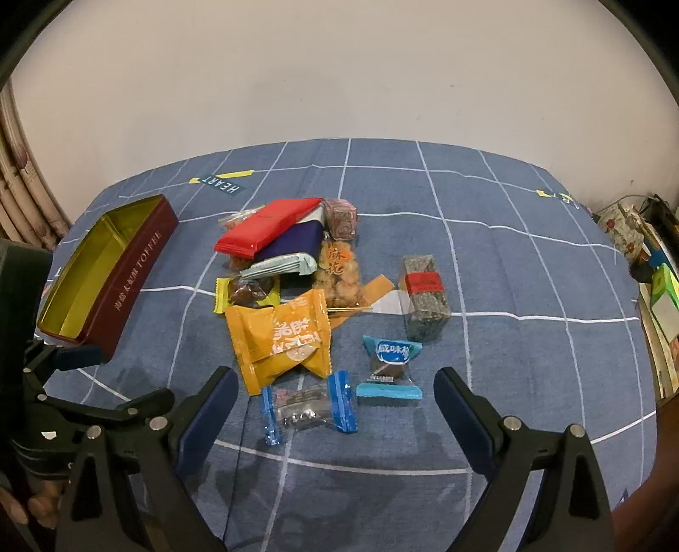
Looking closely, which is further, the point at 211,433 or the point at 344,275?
the point at 344,275

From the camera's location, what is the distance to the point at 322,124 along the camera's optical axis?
42.2 centimetres

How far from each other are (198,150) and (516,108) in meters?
0.676

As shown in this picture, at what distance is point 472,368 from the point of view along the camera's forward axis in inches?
6.89

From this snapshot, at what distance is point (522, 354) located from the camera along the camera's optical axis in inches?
6.85

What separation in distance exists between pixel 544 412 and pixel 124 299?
423 millimetres

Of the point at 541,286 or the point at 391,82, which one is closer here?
the point at 541,286

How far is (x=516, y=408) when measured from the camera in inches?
5.88

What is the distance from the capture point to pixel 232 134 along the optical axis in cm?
44.5

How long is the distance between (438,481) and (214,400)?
5.86 inches

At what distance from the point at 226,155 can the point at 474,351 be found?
0.546 metres

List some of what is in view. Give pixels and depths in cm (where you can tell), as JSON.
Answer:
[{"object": "orange packet", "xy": [280, 340], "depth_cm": 17.1}, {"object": "clear blue-ended candy", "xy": [308, 408]}, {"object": "red band", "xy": [424, 282]}, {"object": "blue-wrapped candy", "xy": [391, 365], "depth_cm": 15.7}, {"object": "red packet", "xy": [267, 227], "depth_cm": 22.6}]

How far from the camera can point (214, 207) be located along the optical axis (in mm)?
334

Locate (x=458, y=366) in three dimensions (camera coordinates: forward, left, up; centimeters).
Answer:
(17.8, -9.4, -5.6)

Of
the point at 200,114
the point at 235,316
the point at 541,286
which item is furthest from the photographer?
the point at 200,114

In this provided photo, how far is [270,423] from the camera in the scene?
15.7 cm

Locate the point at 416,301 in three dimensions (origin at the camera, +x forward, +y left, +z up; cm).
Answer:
(17.5, -5.7, -0.6)

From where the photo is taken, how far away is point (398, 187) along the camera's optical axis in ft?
1.060
